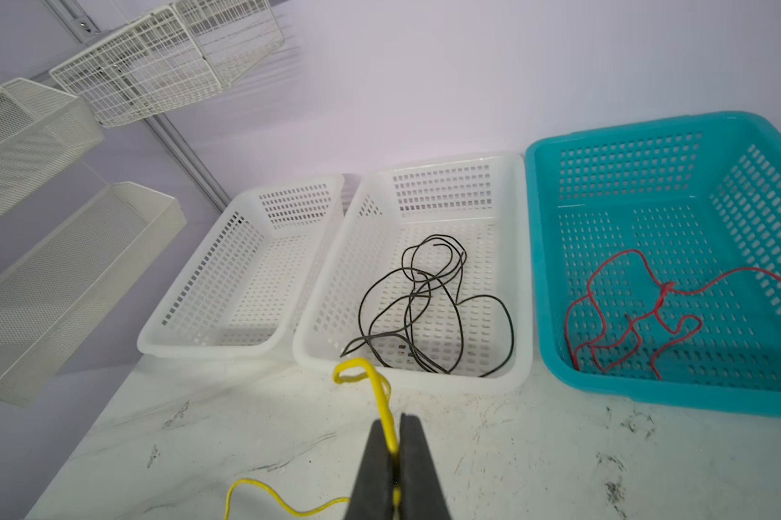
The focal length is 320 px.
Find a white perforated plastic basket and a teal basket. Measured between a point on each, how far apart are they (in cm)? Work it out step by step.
White perforated plastic basket: at (228, 310), depth ~ 58.8 cm
Teal basket: at (703, 191), depth ~ 43.8 cm
Offset in the image plane ~ 76.0 cm
Depth offset = 58.8 - 43.8 = 15.0 cm
Distance = sqrt(offset in the image plane**2 + depth offset**2) = sqrt(76.0**2 + 15.0**2) = 77.5 cm
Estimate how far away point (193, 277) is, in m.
0.552
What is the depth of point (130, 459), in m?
0.466
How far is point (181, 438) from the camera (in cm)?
46.2
